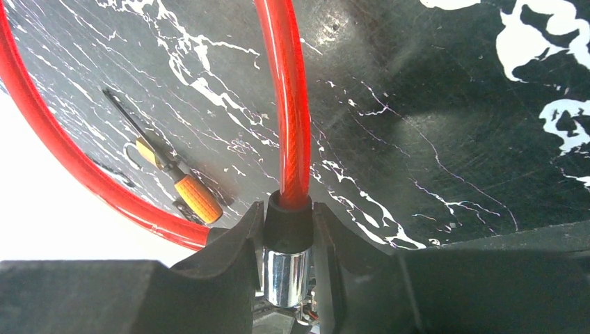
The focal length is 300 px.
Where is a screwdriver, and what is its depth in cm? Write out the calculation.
Pixel: (195, 195)
Edge pixels: (105, 88), (216, 220)
Apparent size = sqrt((216 - 105)^2 + (220 - 88)^2) = 172 px
True size ≈ 18.5 cm
Depth = focal length * true size / apparent size = 300 * 18.5 / 172 = 32.3 cm
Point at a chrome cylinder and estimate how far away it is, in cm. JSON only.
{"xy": [285, 266], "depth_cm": 13.9}
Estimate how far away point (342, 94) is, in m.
0.15
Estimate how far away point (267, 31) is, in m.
0.11
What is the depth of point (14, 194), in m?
0.66
